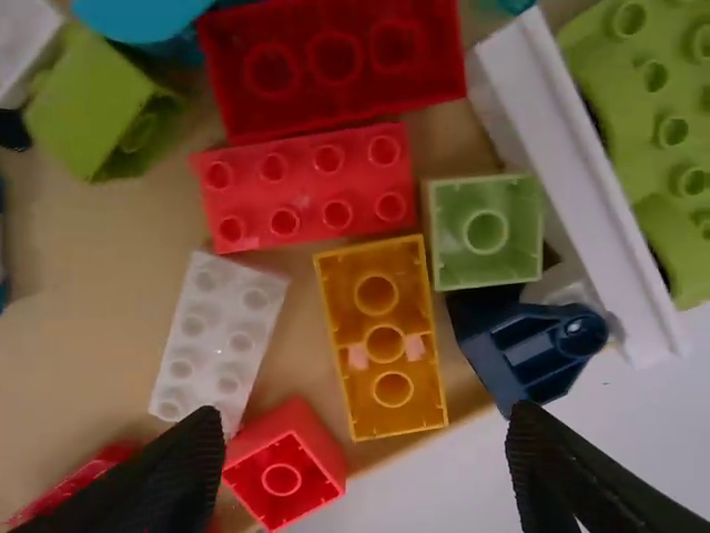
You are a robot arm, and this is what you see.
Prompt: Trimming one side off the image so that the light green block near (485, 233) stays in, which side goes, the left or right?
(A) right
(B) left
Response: (B) left

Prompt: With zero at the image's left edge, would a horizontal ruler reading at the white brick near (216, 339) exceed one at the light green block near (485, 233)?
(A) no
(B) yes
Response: (A) no

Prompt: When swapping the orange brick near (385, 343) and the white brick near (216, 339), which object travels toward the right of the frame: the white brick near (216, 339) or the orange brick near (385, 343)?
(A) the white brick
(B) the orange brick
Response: (A) the white brick

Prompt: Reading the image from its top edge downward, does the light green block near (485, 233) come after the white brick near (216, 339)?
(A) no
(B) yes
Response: (A) no

